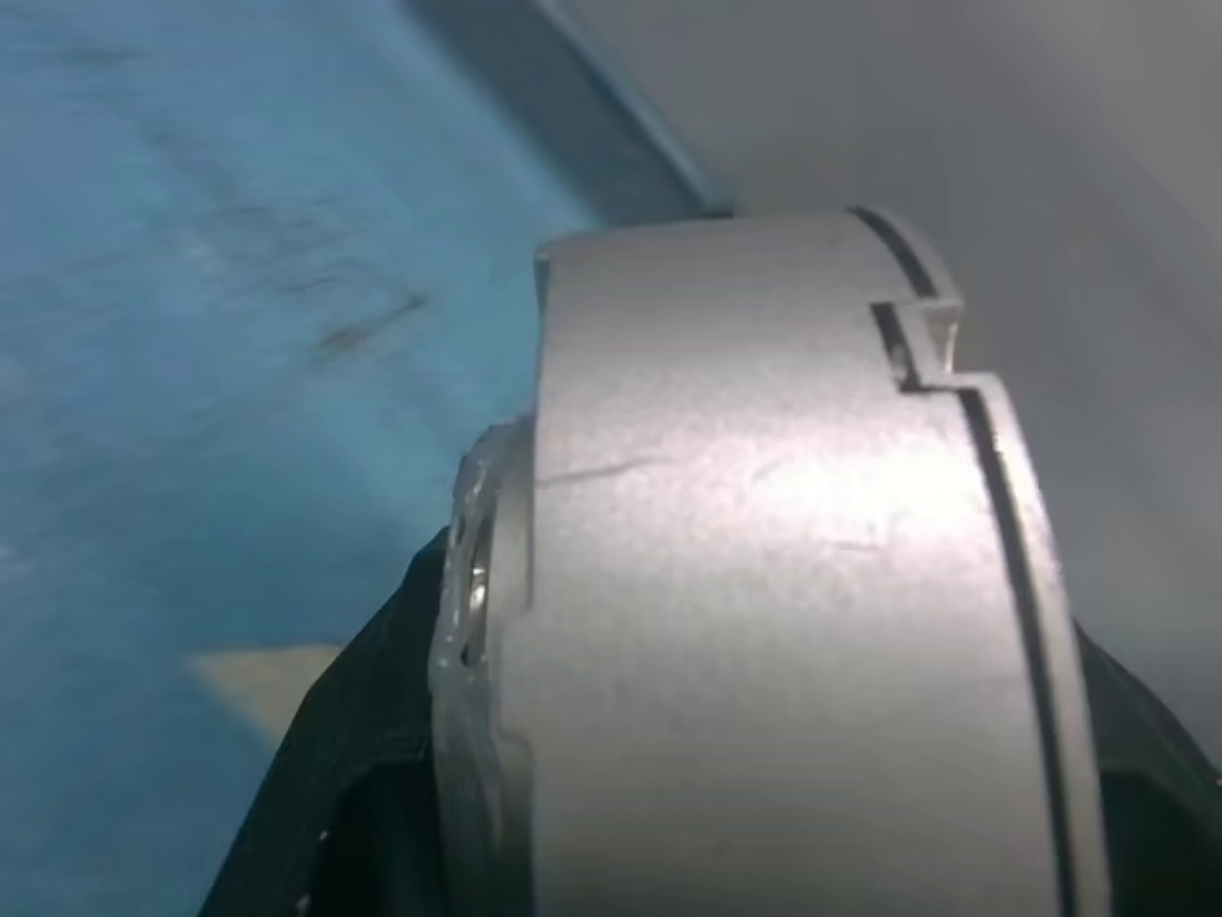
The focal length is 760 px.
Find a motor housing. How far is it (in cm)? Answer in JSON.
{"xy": [766, 612], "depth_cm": 5.6}
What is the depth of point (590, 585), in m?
0.06
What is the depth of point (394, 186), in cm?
27.2
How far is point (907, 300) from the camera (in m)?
0.07
